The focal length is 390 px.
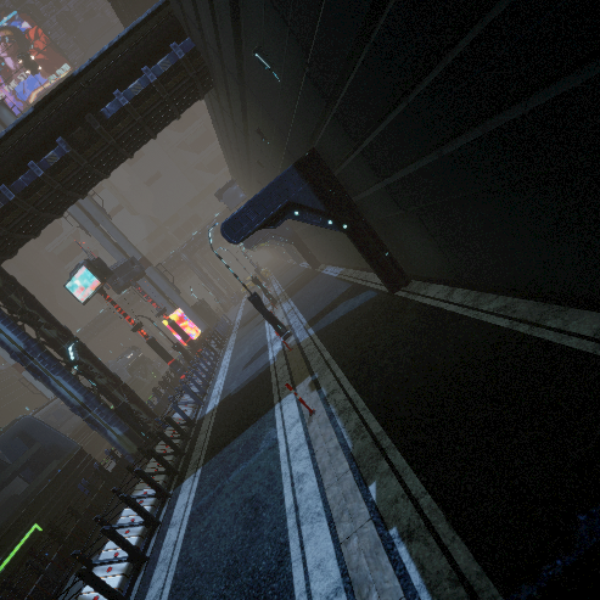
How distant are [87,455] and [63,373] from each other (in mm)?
4447

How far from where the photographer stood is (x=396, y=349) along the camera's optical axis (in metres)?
8.91

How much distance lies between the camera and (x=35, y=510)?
45.3 ft

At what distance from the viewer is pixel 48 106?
48.6 ft

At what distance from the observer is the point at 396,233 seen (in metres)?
11.1

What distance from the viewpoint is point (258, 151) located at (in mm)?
20888

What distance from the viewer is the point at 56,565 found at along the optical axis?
36.9ft

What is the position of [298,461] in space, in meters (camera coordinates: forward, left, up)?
(7.72, 0.02, -3.31)

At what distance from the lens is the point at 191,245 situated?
6491cm

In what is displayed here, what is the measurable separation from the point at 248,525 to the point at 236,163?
28594 millimetres

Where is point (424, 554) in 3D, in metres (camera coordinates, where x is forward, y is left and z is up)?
(4.10, -1.40, -2.87)

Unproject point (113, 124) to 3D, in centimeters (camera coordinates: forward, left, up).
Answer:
(1551, 688, 645)

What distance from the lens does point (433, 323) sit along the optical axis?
28.6 ft

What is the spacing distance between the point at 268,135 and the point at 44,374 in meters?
13.1

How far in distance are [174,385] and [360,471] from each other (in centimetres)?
2359

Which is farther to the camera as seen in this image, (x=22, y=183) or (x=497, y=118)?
(x=22, y=183)

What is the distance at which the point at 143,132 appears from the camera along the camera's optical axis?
16.5 m

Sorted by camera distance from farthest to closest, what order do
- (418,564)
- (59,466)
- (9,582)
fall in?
(59,466), (9,582), (418,564)

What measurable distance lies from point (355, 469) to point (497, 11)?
20.2 ft

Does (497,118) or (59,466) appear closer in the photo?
(497,118)

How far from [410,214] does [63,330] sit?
54.1 ft

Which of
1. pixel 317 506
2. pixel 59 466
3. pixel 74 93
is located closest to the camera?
pixel 317 506

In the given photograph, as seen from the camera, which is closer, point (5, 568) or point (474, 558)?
point (474, 558)
